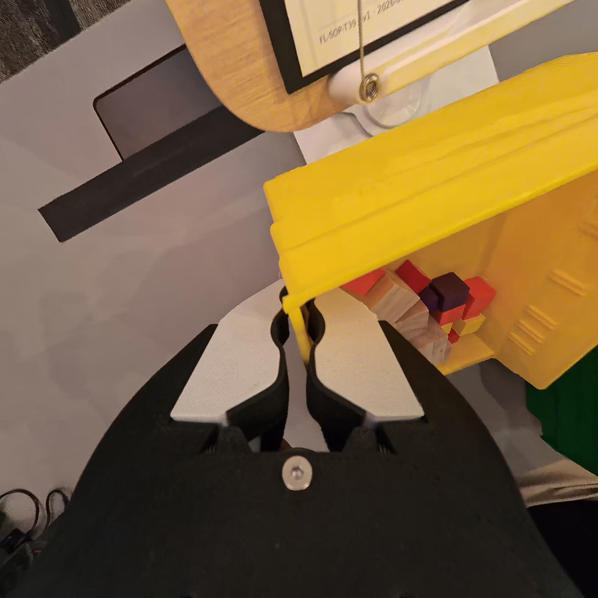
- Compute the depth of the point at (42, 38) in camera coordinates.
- Somewhere near 89.1 cm.
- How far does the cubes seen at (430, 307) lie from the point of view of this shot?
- Somewhere near 23.3 cm.
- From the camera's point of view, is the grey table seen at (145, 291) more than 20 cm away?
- yep
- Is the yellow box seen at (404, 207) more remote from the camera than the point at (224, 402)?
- yep
